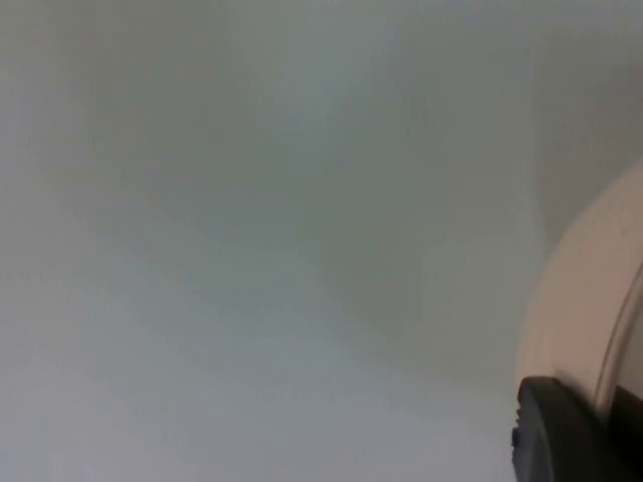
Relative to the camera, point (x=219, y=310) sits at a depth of 23 centimeters.
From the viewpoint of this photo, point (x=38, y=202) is 22 centimeters away.
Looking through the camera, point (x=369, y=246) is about 23 centimeters away.
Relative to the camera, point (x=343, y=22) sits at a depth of 21 centimeters.
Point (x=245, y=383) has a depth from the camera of 23 centimeters.
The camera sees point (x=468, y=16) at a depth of 22 centimeters.
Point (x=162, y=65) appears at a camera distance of 21 centimeters.
